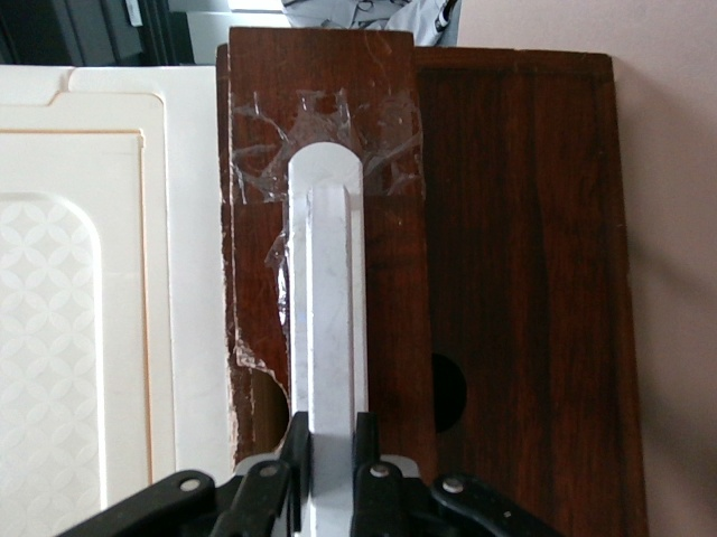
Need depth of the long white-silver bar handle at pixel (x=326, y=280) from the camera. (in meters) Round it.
0.15
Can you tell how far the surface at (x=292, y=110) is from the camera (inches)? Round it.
7
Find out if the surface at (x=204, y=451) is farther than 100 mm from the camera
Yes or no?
yes
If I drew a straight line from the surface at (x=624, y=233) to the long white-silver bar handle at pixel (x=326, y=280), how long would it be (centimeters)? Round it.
18
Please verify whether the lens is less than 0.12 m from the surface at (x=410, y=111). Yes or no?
no
